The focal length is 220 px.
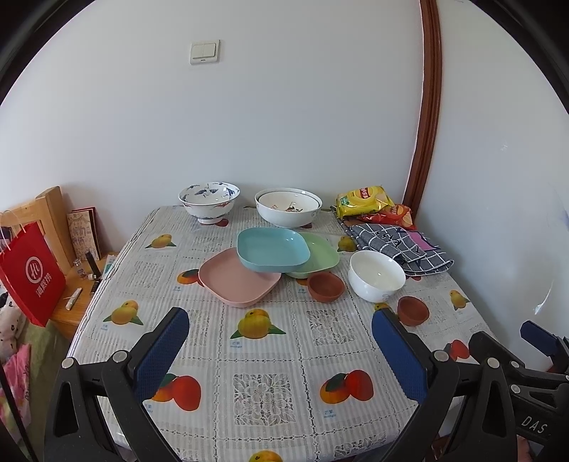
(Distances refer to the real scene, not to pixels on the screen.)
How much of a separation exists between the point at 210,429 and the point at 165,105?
80.4cm

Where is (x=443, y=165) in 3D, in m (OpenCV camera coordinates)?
(0.600, -0.303, 0.602)

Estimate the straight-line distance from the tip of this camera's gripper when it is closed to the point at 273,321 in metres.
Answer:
0.24

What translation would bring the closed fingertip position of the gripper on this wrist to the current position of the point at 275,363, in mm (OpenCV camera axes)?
(-8, 136, 160)

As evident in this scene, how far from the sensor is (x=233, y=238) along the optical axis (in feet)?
1.81

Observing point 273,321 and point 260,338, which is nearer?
point 260,338

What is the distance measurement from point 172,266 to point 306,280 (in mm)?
295

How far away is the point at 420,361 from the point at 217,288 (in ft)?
1.26

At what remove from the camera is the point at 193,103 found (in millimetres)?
533

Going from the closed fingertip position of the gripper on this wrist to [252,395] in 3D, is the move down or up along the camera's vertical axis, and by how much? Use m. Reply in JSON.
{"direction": "down", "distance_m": 0.163}

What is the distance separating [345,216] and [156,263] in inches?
22.56

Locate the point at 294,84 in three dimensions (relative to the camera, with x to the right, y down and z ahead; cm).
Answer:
(4.3, -51.0, 54.5)

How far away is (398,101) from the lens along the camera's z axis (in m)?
0.59

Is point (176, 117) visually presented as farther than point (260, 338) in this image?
Yes

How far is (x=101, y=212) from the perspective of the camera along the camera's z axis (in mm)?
650

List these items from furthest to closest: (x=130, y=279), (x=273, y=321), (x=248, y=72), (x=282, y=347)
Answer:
1. (x=248, y=72)
2. (x=130, y=279)
3. (x=273, y=321)
4. (x=282, y=347)

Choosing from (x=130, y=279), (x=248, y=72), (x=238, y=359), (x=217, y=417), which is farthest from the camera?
(x=248, y=72)

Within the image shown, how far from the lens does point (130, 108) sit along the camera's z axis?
0.49 m

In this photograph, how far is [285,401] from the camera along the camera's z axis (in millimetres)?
240

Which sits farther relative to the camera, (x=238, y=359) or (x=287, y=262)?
(x=287, y=262)

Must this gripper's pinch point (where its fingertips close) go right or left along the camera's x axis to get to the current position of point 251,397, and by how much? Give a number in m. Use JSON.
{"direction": "left", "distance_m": 0.039}

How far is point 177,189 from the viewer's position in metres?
0.67

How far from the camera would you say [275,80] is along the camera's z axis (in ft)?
1.74

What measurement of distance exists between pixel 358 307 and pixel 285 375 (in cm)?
20.1

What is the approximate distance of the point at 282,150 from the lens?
26.05 inches

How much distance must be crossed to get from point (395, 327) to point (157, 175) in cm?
77.9

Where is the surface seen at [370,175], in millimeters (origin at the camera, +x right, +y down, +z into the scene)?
(333, -272, 742)
